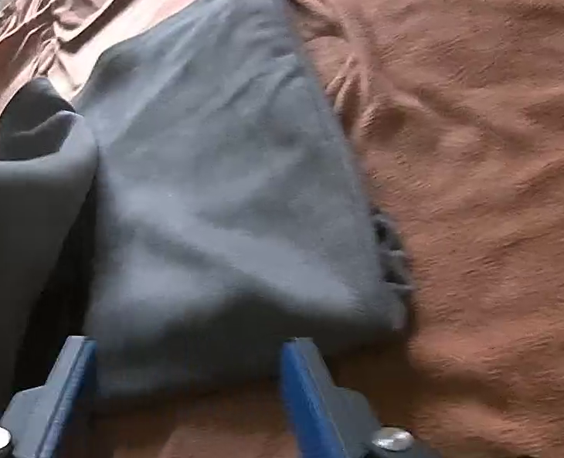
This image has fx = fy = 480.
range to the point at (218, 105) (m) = 0.277
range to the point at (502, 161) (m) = 0.180
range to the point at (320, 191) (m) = 0.213
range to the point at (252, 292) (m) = 0.199
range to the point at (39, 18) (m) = 0.667
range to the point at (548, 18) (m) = 0.188
